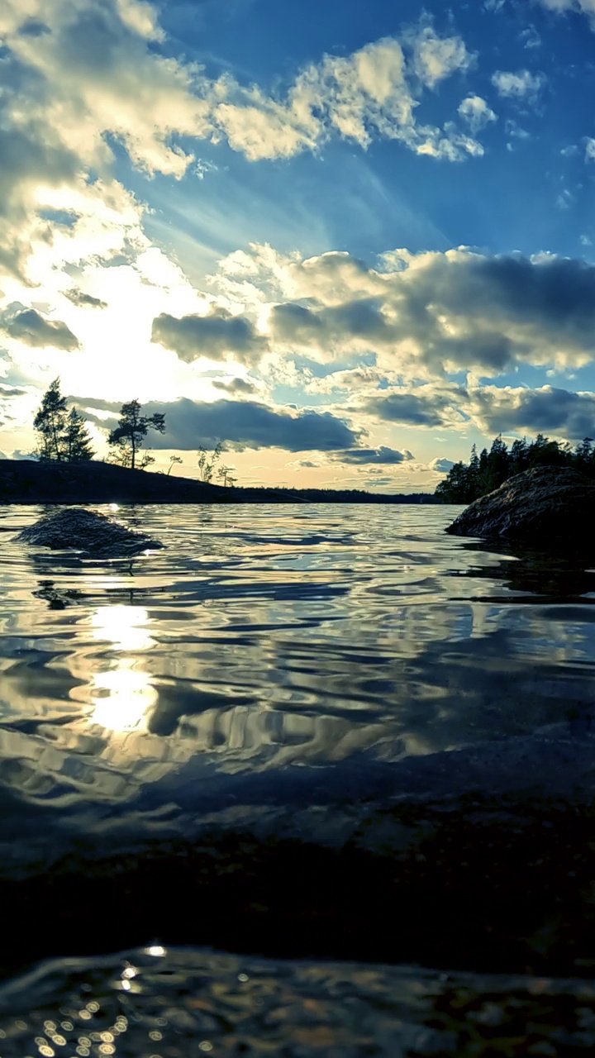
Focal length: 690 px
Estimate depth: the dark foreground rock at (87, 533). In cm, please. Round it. Roughly 395cm.
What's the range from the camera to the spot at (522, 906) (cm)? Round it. Roughly 88cm.
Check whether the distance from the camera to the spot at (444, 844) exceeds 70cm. Yes.
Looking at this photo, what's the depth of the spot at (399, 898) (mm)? Roughly 888mm.
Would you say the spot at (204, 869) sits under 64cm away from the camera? No.
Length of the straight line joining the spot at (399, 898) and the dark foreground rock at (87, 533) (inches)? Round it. Roughly 132in.
